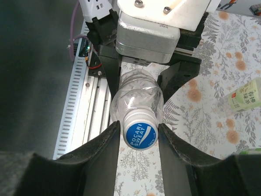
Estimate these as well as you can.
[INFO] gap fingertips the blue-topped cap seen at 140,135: 0.4 inches.
